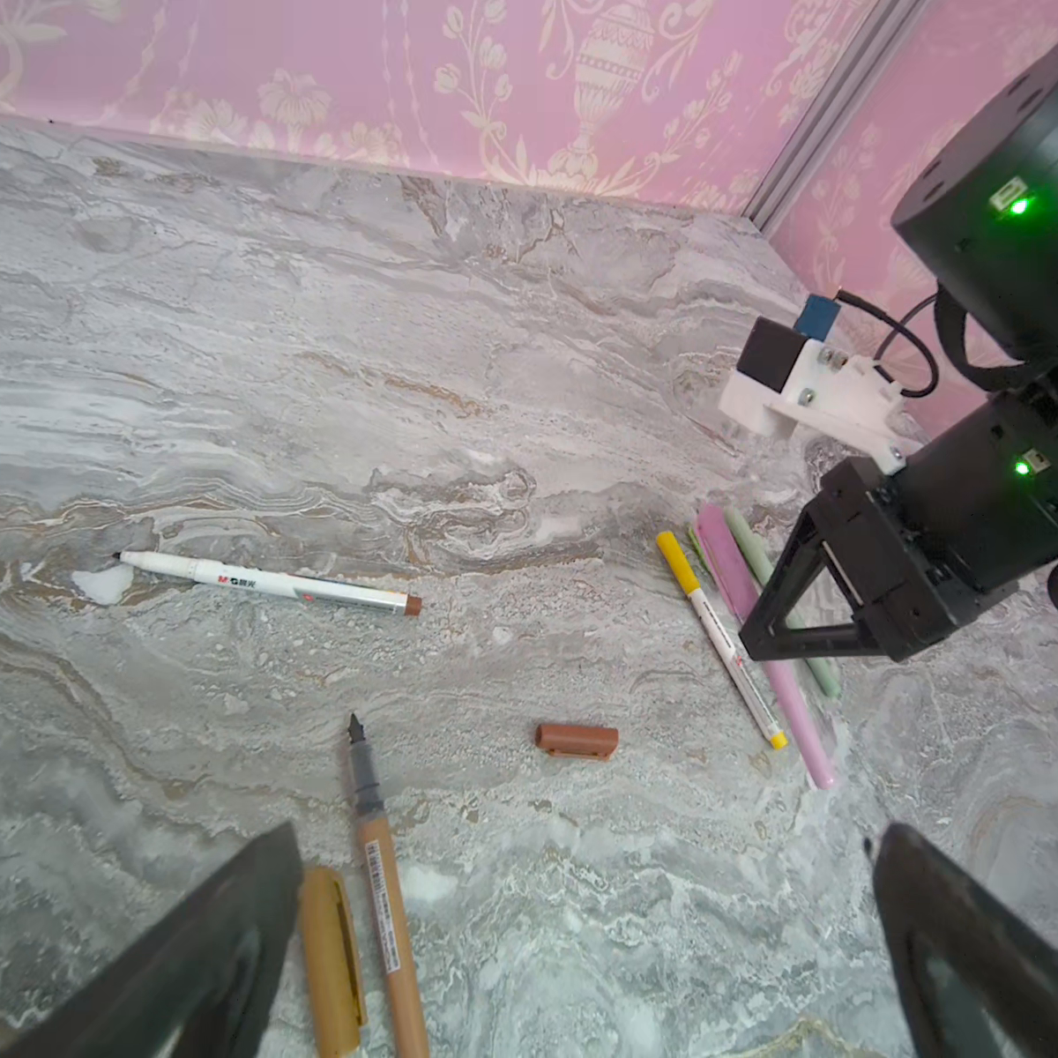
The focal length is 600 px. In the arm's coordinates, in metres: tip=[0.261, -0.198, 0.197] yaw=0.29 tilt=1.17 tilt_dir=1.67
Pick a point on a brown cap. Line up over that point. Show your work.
Brown cap: at (577, 741)
Going straight down, the gripper lands at: (388, 952)
Gap right in the picture ≈ 0.076 m
Gap up in the picture ≈ 0.083 m
Picture right, in the arm's axes = (cos(yaw), sin(yaw)) = (cos(0.29), sin(0.29)) = (0.958, 0.286)
Picture up, in the arm's axes = (-sin(yaw), cos(yaw)) = (-0.286, 0.958)
Move = gap right × picture right + gap up × picture up = 0.076 × (0.958, 0.286) + 0.083 × (-0.286, 0.958) = (0.049, 0.101) m
Goal = tip + move = (0.261, -0.198) + (0.049, 0.101) = (0.310, -0.097) m
Length of the move = √(0.049² + 0.101²) = 0.112 m
Already lined up (within 0.02 m)? 0.112 ≥ 0.02, so no
